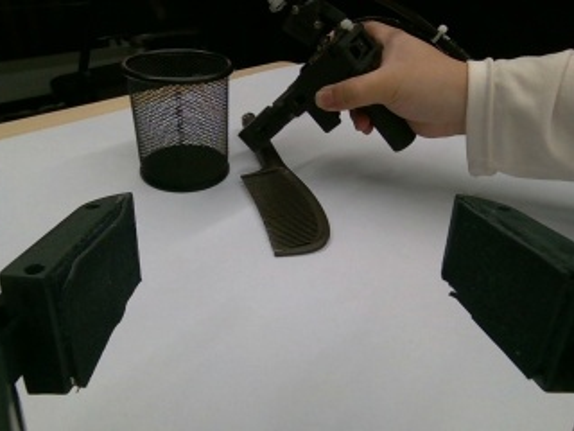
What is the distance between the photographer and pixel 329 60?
29.6cm

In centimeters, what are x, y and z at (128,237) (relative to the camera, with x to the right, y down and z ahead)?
(-3.9, 0.5, 9.2)

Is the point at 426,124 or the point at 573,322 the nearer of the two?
the point at 573,322

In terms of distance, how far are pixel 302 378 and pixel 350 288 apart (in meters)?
0.076

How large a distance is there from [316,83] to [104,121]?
273 mm

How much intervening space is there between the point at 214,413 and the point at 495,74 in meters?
0.292

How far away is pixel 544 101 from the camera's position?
0.282 meters

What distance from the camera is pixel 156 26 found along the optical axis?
1.068m

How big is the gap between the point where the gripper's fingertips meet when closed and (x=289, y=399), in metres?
0.123

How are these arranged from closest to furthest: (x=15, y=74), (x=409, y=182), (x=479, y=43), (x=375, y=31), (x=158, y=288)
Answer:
(x=158, y=288) < (x=375, y=31) < (x=409, y=182) < (x=479, y=43) < (x=15, y=74)

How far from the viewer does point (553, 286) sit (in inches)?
2.94

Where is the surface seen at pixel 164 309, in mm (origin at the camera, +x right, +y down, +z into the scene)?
(-75, 57, 233)

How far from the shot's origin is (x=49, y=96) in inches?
60.10

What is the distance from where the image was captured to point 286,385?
20.1 centimetres

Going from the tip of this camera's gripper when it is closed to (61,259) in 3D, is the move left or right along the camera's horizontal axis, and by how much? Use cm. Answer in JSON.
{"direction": "left", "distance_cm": 4.5}

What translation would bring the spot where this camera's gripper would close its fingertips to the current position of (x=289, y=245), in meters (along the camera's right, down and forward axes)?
(-0.002, 0.020, 0.177)

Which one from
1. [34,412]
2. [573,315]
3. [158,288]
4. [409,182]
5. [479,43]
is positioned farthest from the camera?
[479,43]

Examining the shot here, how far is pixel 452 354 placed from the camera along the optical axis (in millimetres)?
227

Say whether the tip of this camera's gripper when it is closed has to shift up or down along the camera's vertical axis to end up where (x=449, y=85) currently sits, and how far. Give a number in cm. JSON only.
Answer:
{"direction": "up", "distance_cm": 9.9}

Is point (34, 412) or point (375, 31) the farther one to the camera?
point (375, 31)

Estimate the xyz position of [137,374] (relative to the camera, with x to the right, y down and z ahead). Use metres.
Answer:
(-0.078, 0.082, 0.197)

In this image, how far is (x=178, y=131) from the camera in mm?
305

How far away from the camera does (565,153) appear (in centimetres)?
29.1

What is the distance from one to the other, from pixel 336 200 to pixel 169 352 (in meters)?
0.198

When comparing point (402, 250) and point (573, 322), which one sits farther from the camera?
point (402, 250)

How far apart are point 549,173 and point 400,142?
112 mm

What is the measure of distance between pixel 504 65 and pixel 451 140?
7.47 inches
